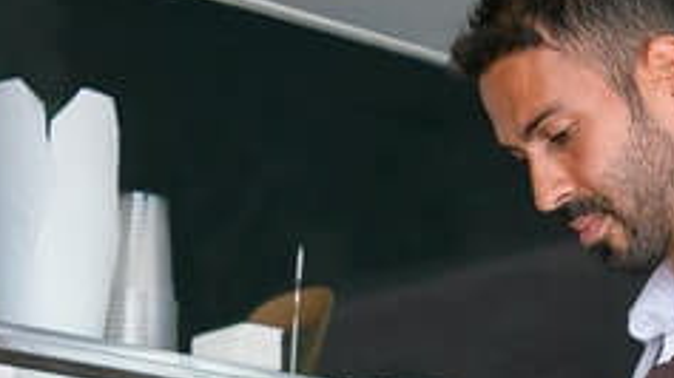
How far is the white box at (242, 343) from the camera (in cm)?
276.0
